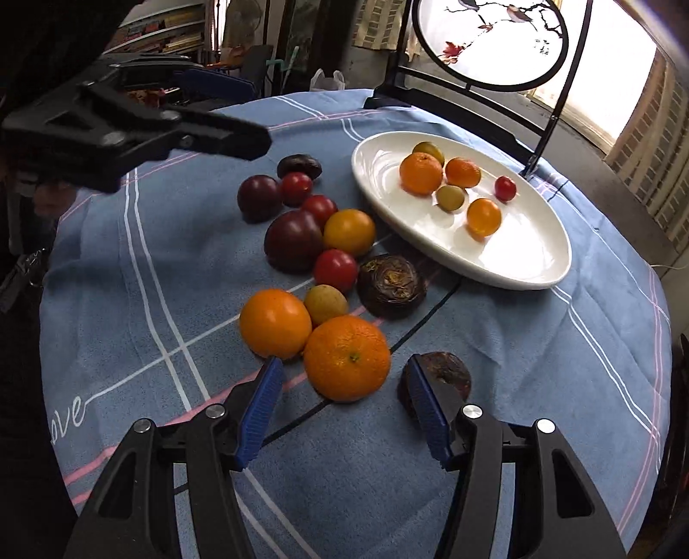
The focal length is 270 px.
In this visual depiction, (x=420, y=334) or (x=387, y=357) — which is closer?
(x=387, y=357)

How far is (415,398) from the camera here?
0.336 feet

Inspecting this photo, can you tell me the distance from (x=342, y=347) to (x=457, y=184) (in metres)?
0.239

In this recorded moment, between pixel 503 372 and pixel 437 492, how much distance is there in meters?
0.082

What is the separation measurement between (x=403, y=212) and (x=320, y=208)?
8.1 centimetres

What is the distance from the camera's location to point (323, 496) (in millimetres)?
103

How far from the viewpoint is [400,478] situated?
112 millimetres

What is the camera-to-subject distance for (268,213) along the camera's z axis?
0.664ft

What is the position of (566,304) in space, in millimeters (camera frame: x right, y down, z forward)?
(220, 12, 197)

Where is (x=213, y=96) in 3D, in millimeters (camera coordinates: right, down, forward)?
(-88, -131, 124)

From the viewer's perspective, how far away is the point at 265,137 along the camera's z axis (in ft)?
0.318

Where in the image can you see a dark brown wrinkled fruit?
(447, 376)

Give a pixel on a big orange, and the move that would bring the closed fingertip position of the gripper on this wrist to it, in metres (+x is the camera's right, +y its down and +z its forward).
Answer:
[347,357], offset (-0.001, -0.007, -0.010)

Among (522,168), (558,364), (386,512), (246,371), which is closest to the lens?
(386,512)

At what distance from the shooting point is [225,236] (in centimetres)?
19.3

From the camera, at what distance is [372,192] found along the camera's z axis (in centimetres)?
19.2

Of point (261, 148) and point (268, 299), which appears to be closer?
point (261, 148)

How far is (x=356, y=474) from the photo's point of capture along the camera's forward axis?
0.112 meters

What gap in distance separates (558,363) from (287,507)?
22.1 cm
